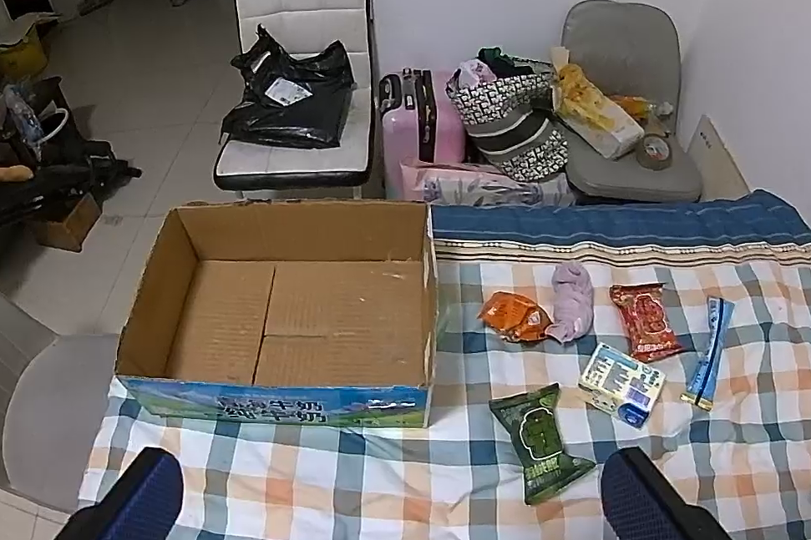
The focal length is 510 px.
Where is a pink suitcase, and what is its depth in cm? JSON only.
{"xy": [423, 129], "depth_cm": 128.6}
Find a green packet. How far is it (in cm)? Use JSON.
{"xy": [530, 416], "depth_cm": 50.9}
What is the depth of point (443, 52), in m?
1.381
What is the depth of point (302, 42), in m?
1.325
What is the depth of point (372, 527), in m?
0.468
